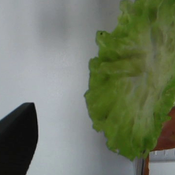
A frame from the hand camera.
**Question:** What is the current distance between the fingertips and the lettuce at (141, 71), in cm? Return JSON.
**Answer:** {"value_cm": 4.0}

